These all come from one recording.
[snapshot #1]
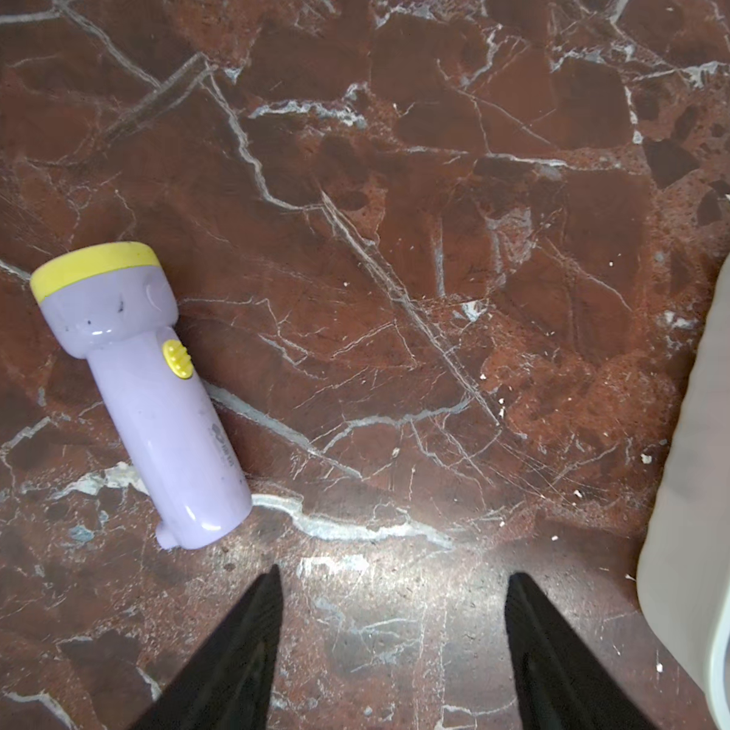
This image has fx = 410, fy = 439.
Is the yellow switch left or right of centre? left
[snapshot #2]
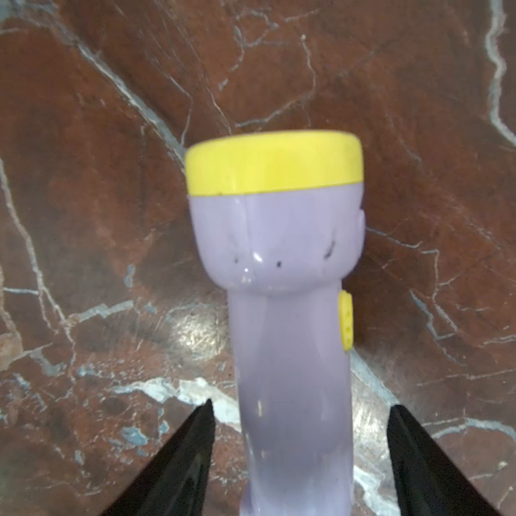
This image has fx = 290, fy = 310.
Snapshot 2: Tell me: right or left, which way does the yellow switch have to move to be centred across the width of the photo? left
